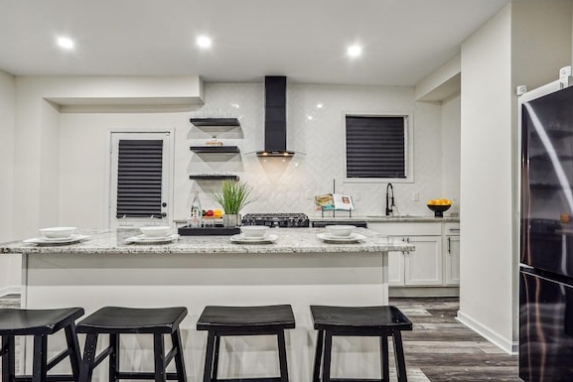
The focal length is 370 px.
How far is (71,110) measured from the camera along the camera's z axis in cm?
492

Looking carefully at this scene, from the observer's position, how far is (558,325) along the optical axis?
6.44 feet

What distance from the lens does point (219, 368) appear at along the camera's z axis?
2.11 m

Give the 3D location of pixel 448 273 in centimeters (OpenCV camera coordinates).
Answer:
(189, 96, 438)

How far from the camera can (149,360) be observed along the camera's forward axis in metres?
2.09

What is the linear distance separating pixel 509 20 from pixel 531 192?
61.3 inches

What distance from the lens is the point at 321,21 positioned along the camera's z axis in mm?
3197

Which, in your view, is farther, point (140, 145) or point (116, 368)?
point (140, 145)

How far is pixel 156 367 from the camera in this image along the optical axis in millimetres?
1600

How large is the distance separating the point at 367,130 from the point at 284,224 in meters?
1.90

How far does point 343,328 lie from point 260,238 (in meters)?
0.66

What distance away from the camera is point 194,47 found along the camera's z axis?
12.2 ft

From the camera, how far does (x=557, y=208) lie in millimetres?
1958

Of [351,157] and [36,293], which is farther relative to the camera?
[351,157]

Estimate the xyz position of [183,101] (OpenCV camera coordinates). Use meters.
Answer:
(-1.33, -1.15, 4.80)

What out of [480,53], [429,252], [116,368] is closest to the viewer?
[116,368]

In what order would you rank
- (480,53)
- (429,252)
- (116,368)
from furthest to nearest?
(429,252)
(480,53)
(116,368)

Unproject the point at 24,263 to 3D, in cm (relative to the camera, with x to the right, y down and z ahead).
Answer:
(-144, 40, 203)

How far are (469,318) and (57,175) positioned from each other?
511 centimetres

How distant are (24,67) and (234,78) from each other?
7.89 ft

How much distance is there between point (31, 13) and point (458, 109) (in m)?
4.58

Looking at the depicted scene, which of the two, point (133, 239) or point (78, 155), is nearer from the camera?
point (133, 239)

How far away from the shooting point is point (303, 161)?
16.4 ft
